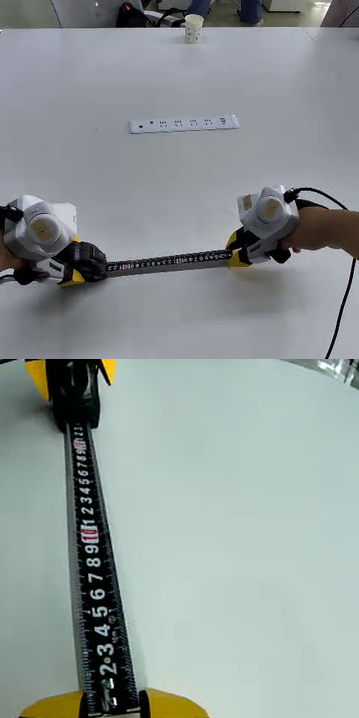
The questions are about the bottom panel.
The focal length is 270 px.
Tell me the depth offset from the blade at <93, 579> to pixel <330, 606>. 0.028 m
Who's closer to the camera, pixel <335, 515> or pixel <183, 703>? pixel <183, 703>
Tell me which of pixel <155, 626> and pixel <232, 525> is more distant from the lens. pixel <232, 525>
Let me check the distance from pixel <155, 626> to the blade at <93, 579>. 0.043 m
